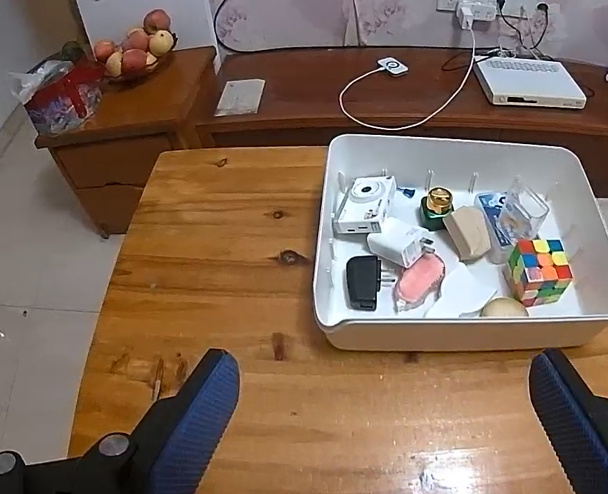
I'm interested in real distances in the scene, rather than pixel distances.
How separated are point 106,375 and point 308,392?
0.744ft

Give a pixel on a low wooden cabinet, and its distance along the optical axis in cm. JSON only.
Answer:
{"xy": [450, 121], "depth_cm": 107.1}

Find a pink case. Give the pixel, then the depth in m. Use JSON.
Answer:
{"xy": [419, 281], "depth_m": 0.442}

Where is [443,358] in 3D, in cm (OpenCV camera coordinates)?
(13.6, 11.3, 40.6)

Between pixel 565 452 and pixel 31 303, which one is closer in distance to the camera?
pixel 565 452

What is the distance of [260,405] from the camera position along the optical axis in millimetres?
399

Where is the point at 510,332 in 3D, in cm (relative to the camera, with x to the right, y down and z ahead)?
(18.4, 7.9, 35.2)

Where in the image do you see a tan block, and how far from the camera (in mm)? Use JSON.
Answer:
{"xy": [467, 232], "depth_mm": 450}

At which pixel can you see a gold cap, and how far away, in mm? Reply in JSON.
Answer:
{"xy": [437, 206], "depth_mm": 476}

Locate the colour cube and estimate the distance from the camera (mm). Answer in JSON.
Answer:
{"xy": [539, 270], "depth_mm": 388}

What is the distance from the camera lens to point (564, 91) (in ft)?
3.42

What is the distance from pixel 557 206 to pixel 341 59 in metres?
0.98

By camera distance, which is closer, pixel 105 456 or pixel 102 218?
pixel 105 456

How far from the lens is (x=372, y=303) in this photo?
43.3 centimetres

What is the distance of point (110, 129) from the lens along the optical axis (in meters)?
1.01

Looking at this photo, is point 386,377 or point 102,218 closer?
point 386,377

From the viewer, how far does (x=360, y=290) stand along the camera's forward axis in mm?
437

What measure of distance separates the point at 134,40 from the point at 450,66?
0.95 m

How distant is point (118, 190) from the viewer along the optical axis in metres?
1.21

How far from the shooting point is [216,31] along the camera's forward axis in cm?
130.4

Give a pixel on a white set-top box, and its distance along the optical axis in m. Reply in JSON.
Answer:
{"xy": [531, 83], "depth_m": 1.071}

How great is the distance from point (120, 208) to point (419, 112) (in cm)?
94.2

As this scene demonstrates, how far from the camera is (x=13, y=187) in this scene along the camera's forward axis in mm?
1684
